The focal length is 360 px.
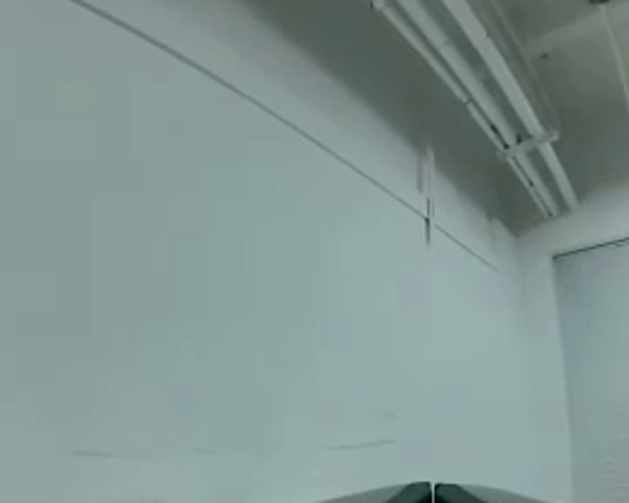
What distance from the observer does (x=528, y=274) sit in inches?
98.60

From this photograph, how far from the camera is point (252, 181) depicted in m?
1.190

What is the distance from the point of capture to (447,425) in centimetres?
142.9

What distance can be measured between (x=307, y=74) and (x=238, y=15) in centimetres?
36.5

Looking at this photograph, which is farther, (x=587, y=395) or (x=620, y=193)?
(x=620, y=193)

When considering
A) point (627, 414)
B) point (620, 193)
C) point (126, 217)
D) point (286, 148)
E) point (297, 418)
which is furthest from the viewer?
point (620, 193)

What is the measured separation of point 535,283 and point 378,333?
71.64 inches

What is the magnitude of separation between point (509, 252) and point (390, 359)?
5.827ft

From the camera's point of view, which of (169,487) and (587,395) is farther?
(587,395)

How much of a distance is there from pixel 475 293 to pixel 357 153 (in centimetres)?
108.8

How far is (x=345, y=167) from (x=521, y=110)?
1093mm

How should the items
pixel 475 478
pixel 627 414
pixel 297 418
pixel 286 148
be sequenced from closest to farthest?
pixel 297 418
pixel 286 148
pixel 475 478
pixel 627 414

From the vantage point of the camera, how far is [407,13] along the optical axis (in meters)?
1.412

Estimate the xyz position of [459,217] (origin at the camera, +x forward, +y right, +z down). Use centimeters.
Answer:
(209.5, 87.2, -23.3)

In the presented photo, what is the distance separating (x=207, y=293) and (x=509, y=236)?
2489 mm

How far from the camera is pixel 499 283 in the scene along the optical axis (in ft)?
7.351

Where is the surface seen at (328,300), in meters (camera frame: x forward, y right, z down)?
(1.242, 0.045, 0.166)

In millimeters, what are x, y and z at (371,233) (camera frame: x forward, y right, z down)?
(1487, 230, -76)

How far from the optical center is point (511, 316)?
2.237m

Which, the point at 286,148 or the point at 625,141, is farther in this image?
the point at 625,141

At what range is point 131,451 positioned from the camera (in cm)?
74.1

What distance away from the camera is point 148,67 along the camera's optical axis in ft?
3.444

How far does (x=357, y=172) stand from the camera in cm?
155.0
